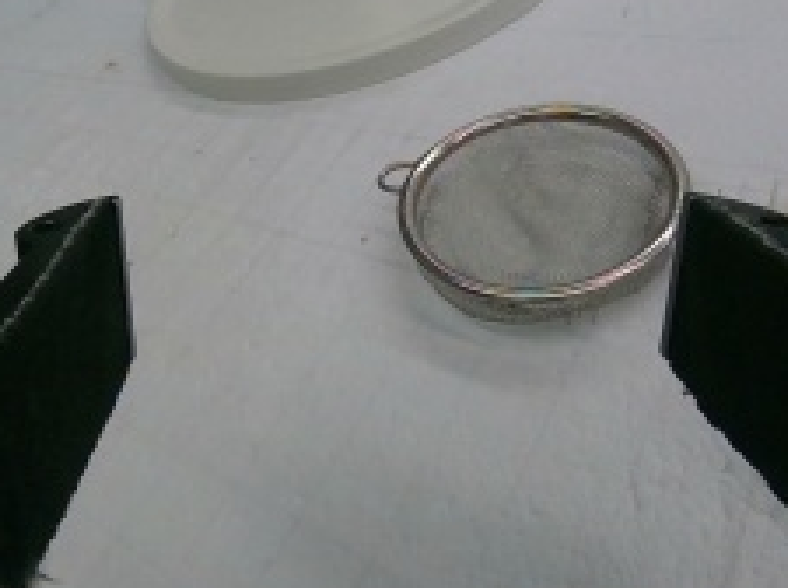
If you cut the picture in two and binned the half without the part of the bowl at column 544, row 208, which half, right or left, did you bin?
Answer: Left.
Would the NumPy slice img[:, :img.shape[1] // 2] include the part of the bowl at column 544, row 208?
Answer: No.
